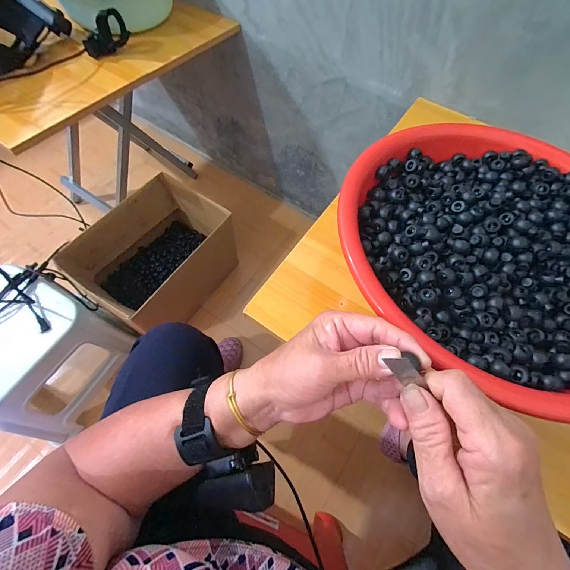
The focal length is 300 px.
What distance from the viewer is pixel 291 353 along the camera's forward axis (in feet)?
0.676

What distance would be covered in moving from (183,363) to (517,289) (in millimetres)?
414

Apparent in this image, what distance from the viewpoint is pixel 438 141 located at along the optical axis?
39.6 cm

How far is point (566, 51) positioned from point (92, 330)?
3.159ft

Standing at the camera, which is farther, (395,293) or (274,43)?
(274,43)

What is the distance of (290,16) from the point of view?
64.3 cm

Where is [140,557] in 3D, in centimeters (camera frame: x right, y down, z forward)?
(-9.9, 18.5, 20.9)

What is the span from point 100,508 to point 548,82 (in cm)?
79.0

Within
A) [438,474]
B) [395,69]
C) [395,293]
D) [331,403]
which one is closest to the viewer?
[438,474]

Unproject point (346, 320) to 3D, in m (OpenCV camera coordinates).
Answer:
(0.045, 0.026, 0.219)

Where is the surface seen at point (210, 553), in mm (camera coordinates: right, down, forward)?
(-65, 235, 268)

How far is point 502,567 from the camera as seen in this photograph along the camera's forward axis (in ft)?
0.479

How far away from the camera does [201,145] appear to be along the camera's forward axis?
1.181m

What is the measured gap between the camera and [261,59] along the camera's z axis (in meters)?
0.763

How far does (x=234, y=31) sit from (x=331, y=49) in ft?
0.921

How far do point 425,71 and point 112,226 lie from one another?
2.655 ft

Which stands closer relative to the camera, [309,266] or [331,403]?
[331,403]

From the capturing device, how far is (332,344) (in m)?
0.213

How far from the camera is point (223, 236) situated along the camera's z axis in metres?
0.806

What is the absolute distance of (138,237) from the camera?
87.6cm

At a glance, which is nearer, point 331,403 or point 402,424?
point 402,424

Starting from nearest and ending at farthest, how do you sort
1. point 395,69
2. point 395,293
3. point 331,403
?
point 331,403
point 395,293
point 395,69

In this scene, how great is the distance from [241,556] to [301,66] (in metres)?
0.889
